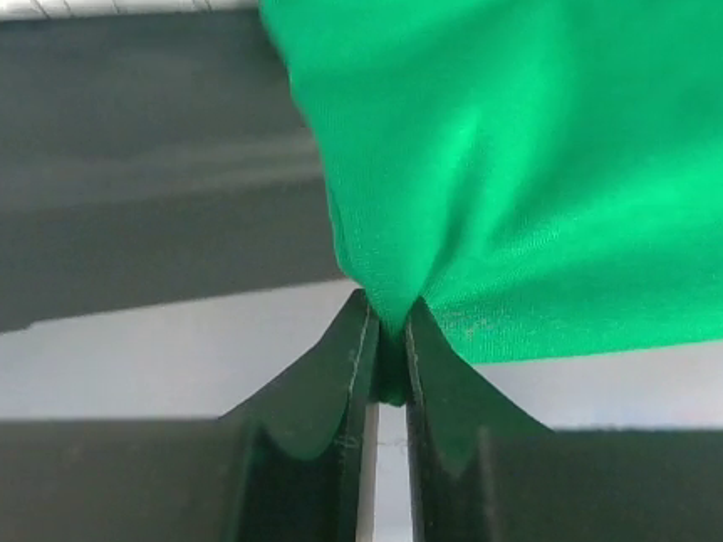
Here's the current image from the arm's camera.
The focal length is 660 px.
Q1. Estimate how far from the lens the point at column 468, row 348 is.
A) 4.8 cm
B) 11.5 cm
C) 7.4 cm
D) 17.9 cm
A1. D

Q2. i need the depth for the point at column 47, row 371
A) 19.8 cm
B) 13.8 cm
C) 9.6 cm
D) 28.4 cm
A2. D

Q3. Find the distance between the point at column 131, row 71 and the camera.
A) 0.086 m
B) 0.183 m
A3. B

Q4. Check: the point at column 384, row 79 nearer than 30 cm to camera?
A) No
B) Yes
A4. B

